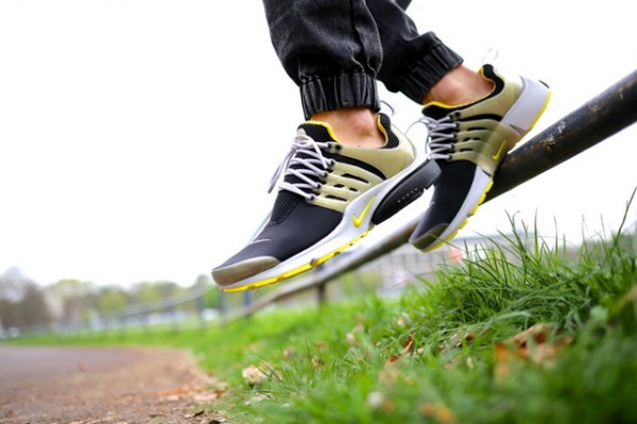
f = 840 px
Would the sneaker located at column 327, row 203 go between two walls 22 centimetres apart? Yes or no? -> Yes
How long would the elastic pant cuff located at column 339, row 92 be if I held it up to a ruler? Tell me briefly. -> Best guess, 8.4 centimetres.
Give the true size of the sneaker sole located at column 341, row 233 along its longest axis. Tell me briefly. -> I make the sneaker sole located at column 341, row 233 about 27.7 centimetres.
